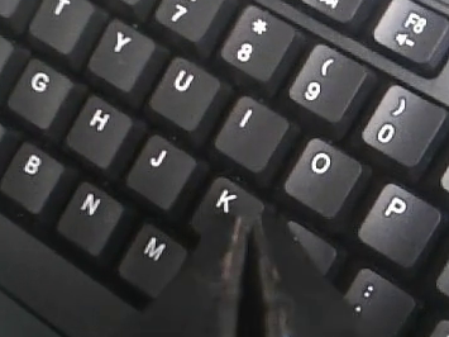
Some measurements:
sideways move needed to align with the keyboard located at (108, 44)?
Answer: Left 3.4 centimeters.
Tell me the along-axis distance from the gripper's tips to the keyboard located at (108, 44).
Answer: 5.1 centimeters.
